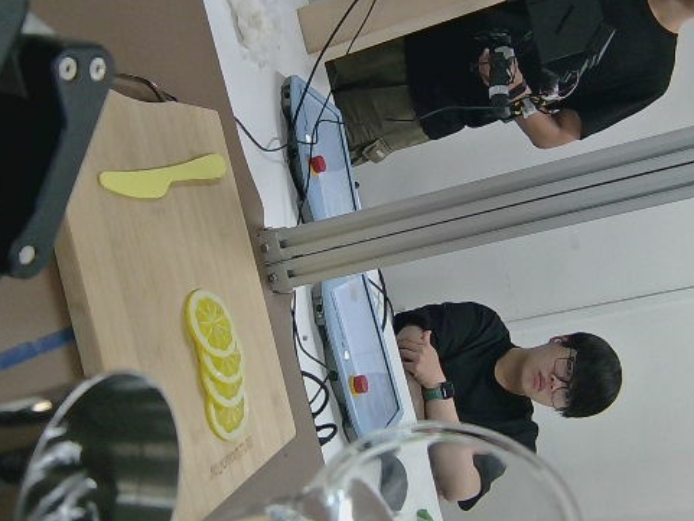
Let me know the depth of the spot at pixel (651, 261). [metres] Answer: approx. 2.355 metres
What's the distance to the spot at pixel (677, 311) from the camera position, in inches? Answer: approx. 92.7 inches
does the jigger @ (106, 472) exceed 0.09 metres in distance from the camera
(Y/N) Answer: Y
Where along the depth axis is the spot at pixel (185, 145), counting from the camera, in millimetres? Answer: approx. 584 millimetres
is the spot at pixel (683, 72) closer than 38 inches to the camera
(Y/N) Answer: N
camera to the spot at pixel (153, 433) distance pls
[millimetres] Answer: approx. 190 millimetres
